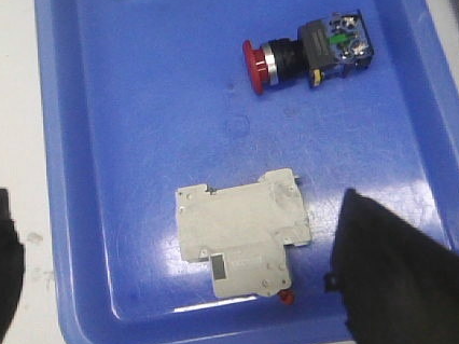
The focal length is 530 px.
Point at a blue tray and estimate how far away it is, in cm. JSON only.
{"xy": [153, 110], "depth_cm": 38.0}
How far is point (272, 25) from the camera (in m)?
0.374
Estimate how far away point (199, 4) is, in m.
0.393
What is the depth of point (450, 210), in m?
0.307
